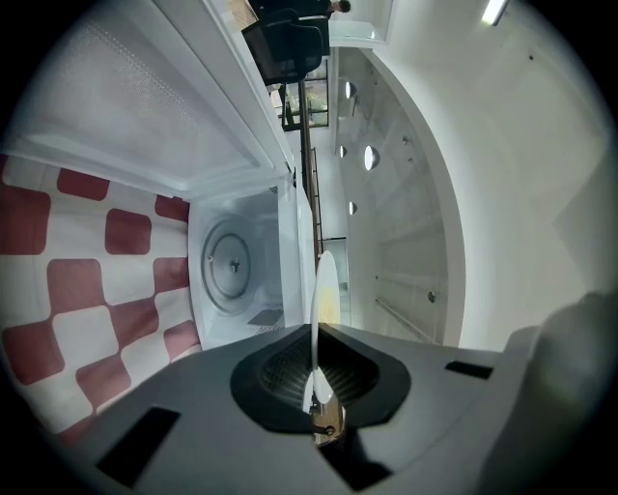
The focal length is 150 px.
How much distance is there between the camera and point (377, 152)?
8.137 ft

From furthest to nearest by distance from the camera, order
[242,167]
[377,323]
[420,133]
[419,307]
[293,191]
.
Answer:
[377,323]
[419,307]
[420,133]
[293,191]
[242,167]

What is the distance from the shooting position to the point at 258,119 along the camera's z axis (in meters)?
0.099

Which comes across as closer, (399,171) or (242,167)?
(242,167)

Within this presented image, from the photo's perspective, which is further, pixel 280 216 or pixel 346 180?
pixel 346 180

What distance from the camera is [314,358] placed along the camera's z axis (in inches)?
3.85

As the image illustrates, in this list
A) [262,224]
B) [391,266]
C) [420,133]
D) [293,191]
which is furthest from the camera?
[391,266]

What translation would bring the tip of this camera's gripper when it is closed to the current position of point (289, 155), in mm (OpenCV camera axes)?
(-38, -185, 67)

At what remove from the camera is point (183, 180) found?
18.4cm

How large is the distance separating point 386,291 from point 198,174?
5815 millimetres

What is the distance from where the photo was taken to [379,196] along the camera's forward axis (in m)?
4.952

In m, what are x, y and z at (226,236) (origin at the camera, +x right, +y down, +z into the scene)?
(-0.212, -0.038, 0.335)

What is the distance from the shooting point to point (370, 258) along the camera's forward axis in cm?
567.5

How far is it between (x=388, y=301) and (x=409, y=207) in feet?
10.798

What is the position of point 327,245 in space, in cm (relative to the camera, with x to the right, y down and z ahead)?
(77.0, -29.5, 659.7)

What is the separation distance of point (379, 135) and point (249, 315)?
5.820 m

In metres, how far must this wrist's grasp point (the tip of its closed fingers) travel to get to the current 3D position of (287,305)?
0.123

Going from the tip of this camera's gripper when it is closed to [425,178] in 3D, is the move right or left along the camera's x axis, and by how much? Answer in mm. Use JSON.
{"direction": "right", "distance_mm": 2490}

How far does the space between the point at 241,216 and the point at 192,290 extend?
0.240m

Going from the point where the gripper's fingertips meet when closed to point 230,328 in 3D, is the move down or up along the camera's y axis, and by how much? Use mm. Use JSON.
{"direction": "down", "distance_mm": 115}

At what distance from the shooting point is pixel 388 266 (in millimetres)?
4824

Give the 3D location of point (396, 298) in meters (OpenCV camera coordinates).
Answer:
(2.785, 1.524, 4.249)

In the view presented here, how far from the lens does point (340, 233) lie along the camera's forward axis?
20.317 feet

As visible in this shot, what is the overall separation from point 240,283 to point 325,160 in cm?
672.0

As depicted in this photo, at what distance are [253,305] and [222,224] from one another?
0.265m

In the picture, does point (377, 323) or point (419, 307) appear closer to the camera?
point (419, 307)

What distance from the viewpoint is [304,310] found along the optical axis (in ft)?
0.718
